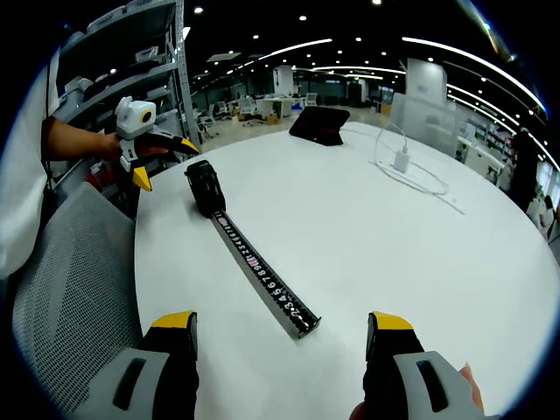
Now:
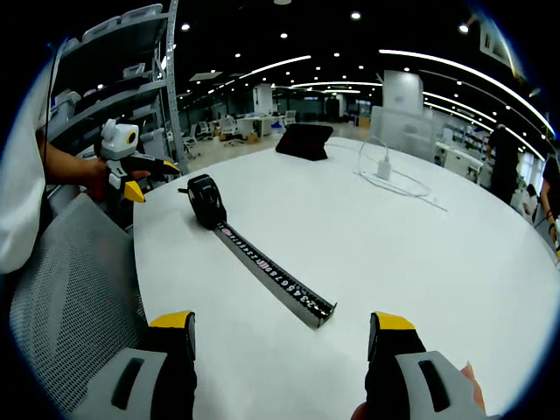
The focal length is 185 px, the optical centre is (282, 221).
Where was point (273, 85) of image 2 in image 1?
[294, 67]
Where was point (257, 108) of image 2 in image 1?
[278, 90]
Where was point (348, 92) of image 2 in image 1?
[371, 77]
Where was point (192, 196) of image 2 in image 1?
[190, 183]
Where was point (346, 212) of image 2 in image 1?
[353, 206]
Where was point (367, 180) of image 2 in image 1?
[382, 171]
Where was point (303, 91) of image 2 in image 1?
[324, 74]
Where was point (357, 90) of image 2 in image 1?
[380, 76]
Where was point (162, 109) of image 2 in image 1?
[176, 90]
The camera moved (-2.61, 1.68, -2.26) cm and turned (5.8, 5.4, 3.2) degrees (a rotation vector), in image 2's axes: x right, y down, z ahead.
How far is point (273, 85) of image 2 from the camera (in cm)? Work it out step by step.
Same point in image 1: (294, 67)
Lens distortion: too large to triangulate
Depth by eye ≈ 477.0 cm
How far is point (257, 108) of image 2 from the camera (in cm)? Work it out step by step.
Same point in image 1: (278, 90)
Lens distortion: too large to triangulate
Depth by eye ≈ 498.3 cm
